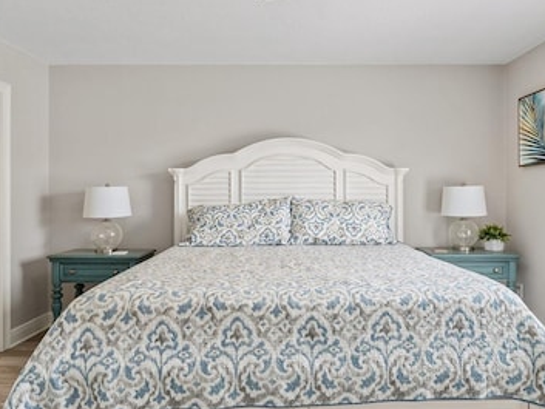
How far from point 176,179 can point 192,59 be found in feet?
3.47

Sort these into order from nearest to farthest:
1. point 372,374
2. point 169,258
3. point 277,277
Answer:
point 372,374 → point 277,277 → point 169,258

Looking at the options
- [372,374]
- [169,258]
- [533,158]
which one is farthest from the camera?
[533,158]

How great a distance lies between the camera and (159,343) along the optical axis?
6.29ft

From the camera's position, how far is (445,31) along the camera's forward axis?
11.6ft

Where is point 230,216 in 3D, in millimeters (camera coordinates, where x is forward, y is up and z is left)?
(3853, -95, 322)

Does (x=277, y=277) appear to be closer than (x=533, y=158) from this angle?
Yes

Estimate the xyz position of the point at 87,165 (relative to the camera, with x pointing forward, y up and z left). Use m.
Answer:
(4.53, 0.35, 1.68)

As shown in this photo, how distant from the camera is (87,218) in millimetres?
4424

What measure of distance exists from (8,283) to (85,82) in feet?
6.09

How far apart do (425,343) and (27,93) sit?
12.5 ft

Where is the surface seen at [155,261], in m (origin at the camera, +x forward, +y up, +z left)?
(2.90, -0.33, 0.68)

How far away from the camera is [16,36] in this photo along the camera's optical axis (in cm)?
373

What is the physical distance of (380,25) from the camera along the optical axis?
11.2 feet

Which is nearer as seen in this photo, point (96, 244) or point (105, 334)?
point (105, 334)

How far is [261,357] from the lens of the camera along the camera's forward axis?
1905 mm

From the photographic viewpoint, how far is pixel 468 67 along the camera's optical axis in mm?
4407

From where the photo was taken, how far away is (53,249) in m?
4.55

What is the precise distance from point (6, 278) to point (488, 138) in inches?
168

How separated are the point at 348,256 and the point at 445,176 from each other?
1.91 metres

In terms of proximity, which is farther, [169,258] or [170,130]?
[170,130]

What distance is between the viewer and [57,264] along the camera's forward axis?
157 inches

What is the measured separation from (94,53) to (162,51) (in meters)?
0.59
